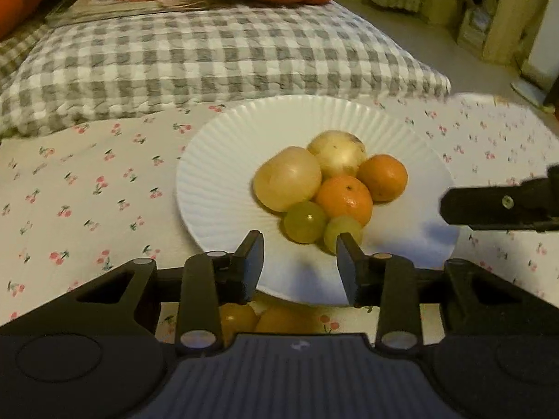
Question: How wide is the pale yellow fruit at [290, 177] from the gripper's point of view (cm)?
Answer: 5.0cm

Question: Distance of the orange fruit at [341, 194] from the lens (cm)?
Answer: 23.2cm

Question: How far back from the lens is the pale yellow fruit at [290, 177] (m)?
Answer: 0.232m

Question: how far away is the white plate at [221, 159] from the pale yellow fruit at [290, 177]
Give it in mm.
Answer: 63mm

